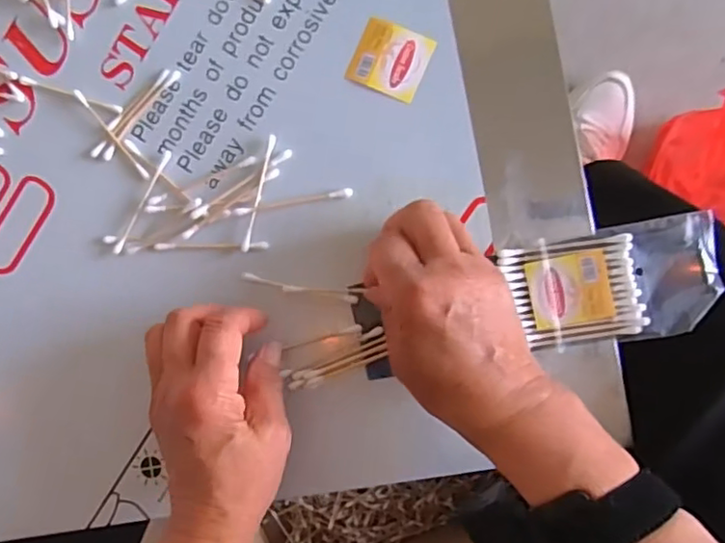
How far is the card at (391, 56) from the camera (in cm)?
36.2
